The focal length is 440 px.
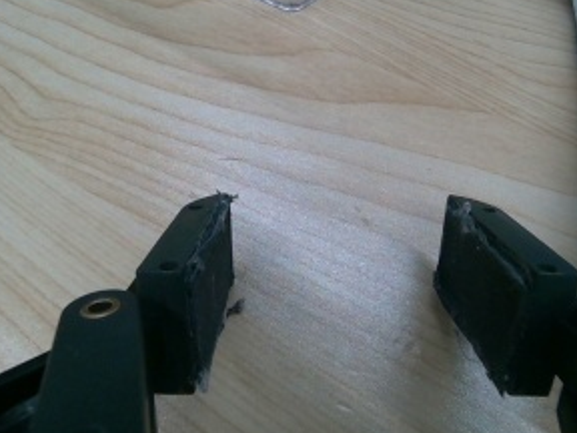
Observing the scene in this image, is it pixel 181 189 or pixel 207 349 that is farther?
pixel 181 189

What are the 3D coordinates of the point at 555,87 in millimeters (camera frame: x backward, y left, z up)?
(-139, -87, 42)

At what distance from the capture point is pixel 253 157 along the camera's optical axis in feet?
0.42

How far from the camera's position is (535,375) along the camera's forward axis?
7.1 centimetres

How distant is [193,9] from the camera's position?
161mm

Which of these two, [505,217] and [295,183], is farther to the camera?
[295,183]

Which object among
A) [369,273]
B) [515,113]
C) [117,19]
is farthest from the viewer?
[117,19]

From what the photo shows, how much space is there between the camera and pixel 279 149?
128 millimetres

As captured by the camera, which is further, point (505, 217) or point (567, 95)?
point (567, 95)

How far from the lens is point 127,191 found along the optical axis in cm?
12.2

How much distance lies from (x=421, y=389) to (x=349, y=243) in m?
0.04

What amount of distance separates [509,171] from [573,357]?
70 mm

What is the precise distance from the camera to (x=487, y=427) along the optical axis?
0.299 ft

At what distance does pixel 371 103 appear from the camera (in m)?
0.14

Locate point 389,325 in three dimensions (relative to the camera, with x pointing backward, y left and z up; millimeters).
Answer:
(-102, -24, -26)

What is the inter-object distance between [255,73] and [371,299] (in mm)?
84

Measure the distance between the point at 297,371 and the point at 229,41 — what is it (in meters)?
0.11

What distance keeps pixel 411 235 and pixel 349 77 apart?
0.06m

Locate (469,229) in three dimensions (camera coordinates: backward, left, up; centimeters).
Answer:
(-8.1, -3.4, -0.2)

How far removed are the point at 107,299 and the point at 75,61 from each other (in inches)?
4.51

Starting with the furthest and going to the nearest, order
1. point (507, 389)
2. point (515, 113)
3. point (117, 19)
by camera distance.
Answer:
point (117, 19), point (515, 113), point (507, 389)

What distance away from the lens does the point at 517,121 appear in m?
0.13

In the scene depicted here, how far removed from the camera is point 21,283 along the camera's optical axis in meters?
0.11
